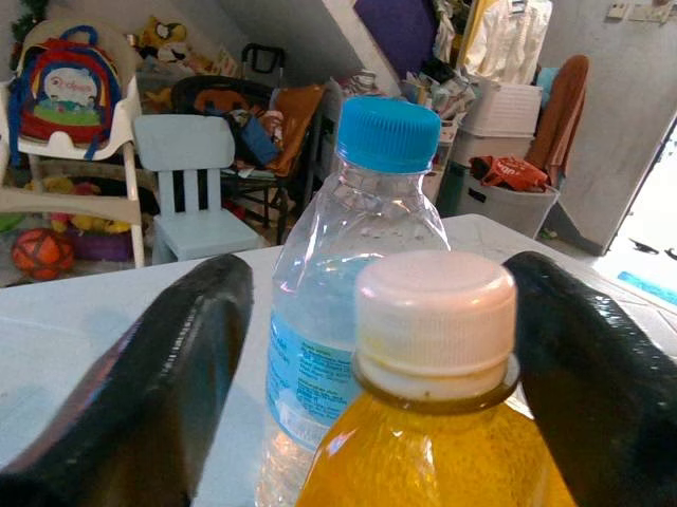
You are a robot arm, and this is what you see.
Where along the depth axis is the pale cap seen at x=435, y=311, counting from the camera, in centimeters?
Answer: It's about 6.9 centimeters away.
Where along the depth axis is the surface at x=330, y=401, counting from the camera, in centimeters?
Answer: It's about 15.4 centimeters away.
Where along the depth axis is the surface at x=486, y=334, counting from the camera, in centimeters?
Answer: It's about 7.1 centimeters away.
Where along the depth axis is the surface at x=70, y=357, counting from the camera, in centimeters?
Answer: It's about 31.4 centimeters away.
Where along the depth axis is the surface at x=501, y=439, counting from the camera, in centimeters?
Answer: It's about 7.6 centimeters away.
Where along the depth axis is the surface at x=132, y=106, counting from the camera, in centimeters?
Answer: It's about 129.8 centimeters away.
